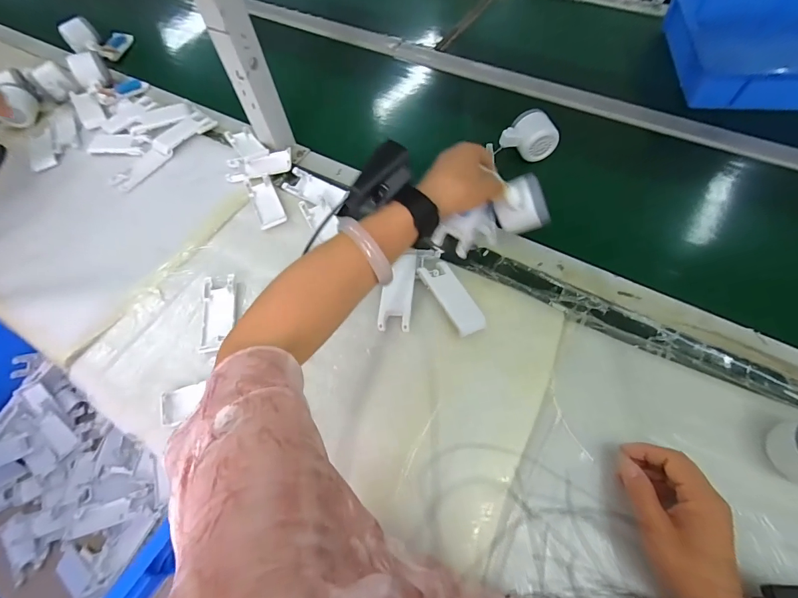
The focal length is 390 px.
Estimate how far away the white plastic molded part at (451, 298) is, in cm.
46.8
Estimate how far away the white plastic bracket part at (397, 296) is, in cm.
47.8
